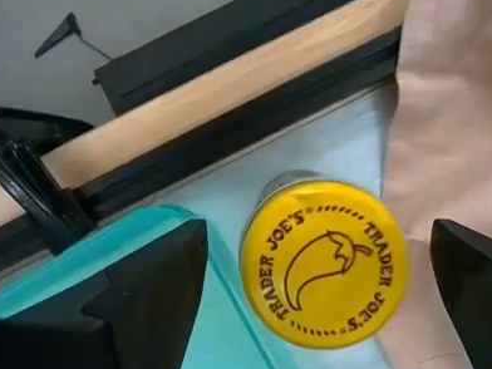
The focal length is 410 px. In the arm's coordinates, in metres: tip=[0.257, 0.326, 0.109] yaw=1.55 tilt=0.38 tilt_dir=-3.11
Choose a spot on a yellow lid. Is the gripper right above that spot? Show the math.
Yellow lid: pixel (324, 267)
Where the gripper would land: (324, 240)
Gap right in the picture ≈ 0.000 m
Gap up in the picture ≈ -0.007 m
Picture right, in the arm's axes = (cos(yaw), sin(yaw)) = (cos(1.55), sin(1.55)) = (0.021, 1.000)
Picture up, in the arm's axes = (-sin(yaw), cos(yaw)) = (-1.000, 0.021)
Move = gap right * picture right + gap up * picture up = 0.000 * (0.021, 1.000) + (-0.007) * (-1.000, 0.021) = (0.007, 0.000) m
Goal = tip + move = (0.257, 0.326) + (0.007, 0.000) = (0.264, 0.326) m
Length of the move = sqrt(0.007^2 + 0.000^2) = 0.007 m
Lined up (within 0.02 m)? 0.007 < 0.02, so yes
